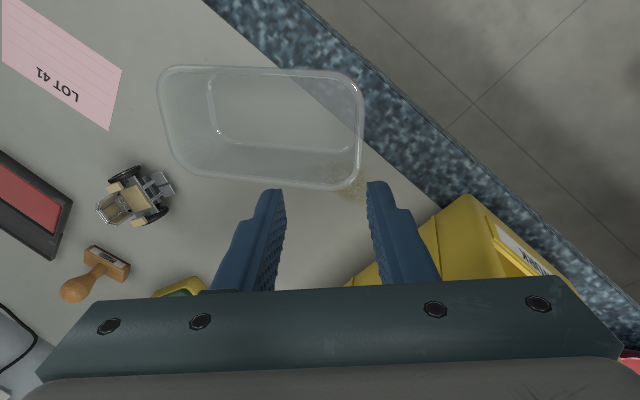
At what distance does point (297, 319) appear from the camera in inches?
2.72

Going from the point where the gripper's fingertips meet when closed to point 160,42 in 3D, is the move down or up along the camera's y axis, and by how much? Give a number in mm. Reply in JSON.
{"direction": "up", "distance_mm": 143}

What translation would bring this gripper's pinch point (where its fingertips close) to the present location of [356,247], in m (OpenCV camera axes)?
(0.037, 0.050, 0.190)

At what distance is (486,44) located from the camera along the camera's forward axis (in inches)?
32.47

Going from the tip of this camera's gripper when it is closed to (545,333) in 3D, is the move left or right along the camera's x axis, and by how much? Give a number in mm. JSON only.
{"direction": "right", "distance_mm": 39}

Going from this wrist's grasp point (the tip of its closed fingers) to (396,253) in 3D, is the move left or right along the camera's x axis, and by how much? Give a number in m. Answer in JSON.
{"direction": "right", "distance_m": 0.022}

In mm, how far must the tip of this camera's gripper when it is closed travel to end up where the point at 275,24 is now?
181

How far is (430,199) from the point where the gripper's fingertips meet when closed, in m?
0.174

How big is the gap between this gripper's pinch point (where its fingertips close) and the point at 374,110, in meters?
0.147

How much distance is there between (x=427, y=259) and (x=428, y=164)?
208mm

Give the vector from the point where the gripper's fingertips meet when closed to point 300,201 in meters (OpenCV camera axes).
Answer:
(-0.023, 0.000, 0.177)

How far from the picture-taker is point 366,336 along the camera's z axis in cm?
6.4

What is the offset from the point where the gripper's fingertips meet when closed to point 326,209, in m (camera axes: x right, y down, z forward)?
(0.004, 0.009, 0.175)

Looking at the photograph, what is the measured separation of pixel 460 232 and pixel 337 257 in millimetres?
150

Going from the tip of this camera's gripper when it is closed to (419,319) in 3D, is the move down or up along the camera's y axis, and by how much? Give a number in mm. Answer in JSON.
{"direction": "down", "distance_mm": 23}

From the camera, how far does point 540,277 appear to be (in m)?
0.073

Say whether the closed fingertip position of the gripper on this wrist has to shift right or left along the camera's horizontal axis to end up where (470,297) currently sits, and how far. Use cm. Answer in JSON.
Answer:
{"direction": "right", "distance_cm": 3.0}

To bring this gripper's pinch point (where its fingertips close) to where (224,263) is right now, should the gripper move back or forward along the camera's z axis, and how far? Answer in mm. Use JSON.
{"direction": "back", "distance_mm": 54}

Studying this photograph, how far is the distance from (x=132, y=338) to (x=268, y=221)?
2.74 inches

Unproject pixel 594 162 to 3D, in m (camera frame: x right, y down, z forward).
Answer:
(0.758, -0.103, 0.899)
